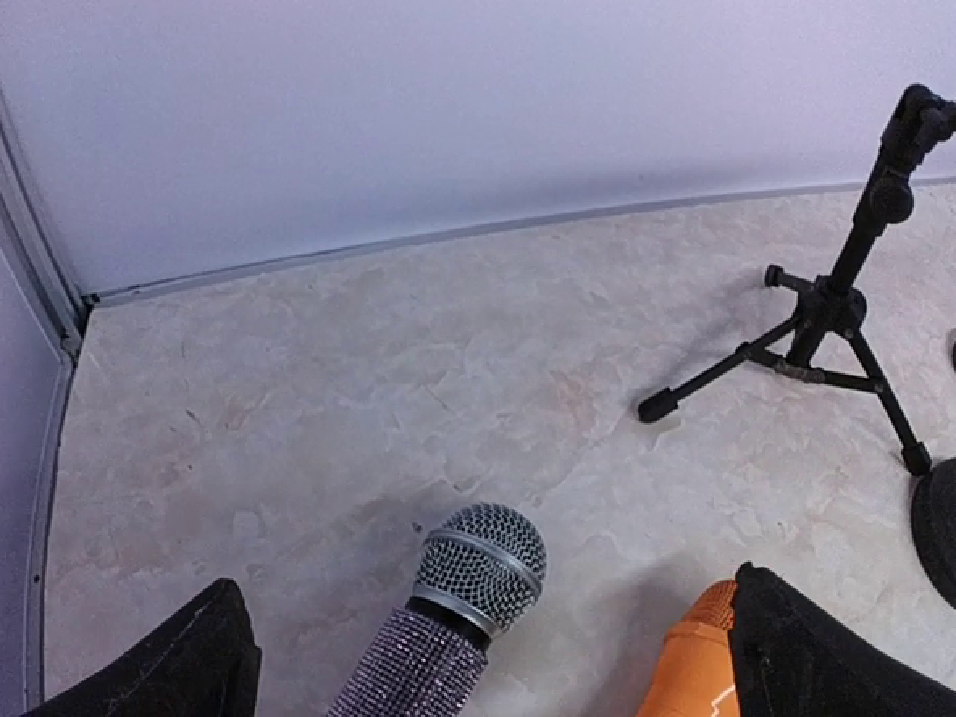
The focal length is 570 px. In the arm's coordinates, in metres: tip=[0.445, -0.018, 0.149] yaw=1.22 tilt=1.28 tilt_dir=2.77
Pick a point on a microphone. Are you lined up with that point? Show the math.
Microphone: at (485, 559)
Going straight down, the gripper lands: below the image
Gap right in the image: about 0.003 m
Gap up in the image: about 0.052 m
Image right, in the arm's axes = (cos(yaw), sin(yaw)) = (cos(1.22), sin(1.22)) = (0.344, 0.939)
Image up, in the arm's axes = (-sin(yaw), cos(yaw)) = (-0.939, 0.344)
Move = gap right * image right + gap up * image up = 0.003 * (0.344, 0.939) + 0.052 * (-0.939, 0.344) = (-0.048, 0.021) m
New position = tip + move = (0.445, -0.018) + (-0.048, 0.021) = (0.397, 0.003) m
Length of the move = sqrt((-0.048)^2 + 0.021^2) = 0.052 m
Lined up (within 0.02 m)? 0.052 >= 0.02, so no
